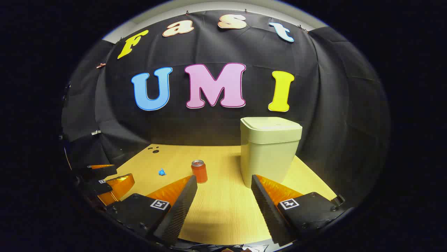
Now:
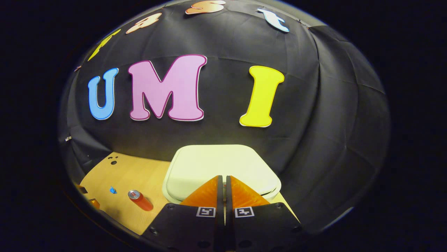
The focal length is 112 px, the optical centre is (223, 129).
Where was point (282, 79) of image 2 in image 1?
[293, 79]
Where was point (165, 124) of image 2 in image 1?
[214, 111]
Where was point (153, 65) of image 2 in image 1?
[207, 68]
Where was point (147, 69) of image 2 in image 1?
[203, 71]
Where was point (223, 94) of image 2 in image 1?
[258, 89]
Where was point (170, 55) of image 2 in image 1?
[220, 62]
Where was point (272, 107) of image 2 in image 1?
[288, 98]
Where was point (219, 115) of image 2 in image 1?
[255, 103]
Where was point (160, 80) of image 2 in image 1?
[214, 79]
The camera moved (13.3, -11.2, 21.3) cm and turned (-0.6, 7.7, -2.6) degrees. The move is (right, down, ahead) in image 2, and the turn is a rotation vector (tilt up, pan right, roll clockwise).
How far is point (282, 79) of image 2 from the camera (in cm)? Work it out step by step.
Same point in image 1: (293, 79)
Lens distortion: too large to triangulate
Depth ~ 38.8 cm
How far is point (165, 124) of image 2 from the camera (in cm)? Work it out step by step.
Same point in image 1: (214, 111)
Lens distortion: too large to triangulate
Depth ~ 45.4 cm
